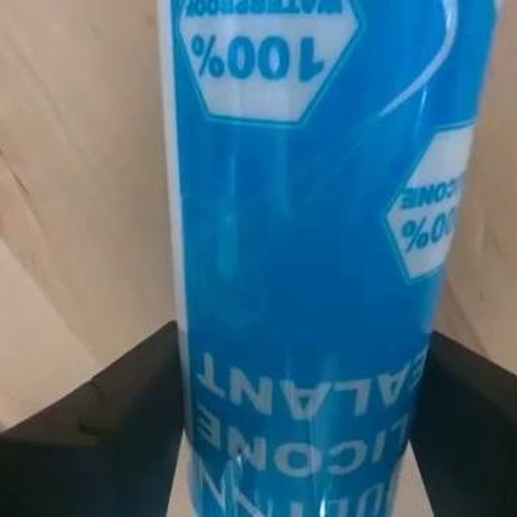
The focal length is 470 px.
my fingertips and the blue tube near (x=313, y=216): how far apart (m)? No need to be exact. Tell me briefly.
Close to 0.05 m.
